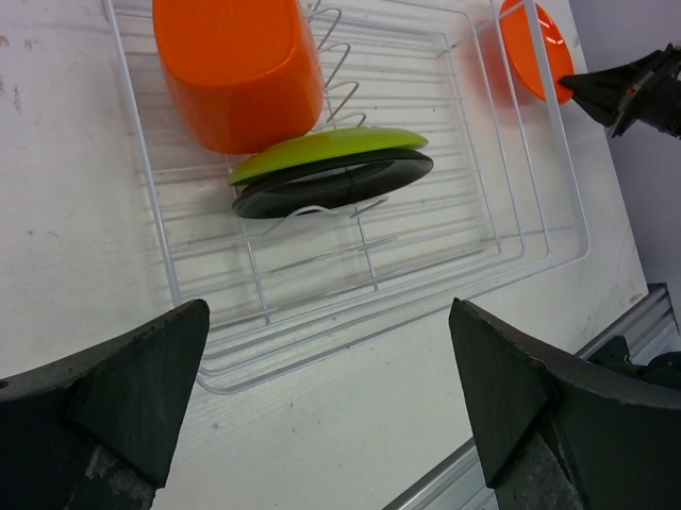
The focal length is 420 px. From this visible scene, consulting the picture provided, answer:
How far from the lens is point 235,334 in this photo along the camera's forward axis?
0.347 metres

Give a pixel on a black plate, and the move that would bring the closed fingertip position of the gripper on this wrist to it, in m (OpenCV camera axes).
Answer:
(335, 183), offset (0.000, -0.077, 0.144)

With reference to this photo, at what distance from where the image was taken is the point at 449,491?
0.441 m

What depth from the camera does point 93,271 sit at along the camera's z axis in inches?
11.75

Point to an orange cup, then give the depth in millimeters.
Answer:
(236, 69), 248 millimeters

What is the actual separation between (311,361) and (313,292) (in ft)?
0.207

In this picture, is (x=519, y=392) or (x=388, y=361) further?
(x=388, y=361)

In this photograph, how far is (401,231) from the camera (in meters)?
0.452

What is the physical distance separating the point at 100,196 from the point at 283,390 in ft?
0.703

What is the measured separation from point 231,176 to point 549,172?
0.510 metres

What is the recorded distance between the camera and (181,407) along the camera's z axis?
0.421 ft

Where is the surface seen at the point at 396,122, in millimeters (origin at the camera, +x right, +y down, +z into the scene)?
(55, -153, 466)

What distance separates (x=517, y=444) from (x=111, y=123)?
34.5 centimetres

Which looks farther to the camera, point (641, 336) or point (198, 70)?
point (641, 336)

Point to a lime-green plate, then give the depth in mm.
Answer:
[330,149], 267 mm

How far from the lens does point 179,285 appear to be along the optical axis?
12.92 inches

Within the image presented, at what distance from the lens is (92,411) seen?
0.280ft

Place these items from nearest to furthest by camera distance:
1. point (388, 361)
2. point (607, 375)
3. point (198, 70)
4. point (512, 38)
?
point (607, 375), point (198, 70), point (388, 361), point (512, 38)

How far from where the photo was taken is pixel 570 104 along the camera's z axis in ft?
2.207

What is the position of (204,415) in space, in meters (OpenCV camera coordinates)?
(-0.113, 0.125, 0.327)
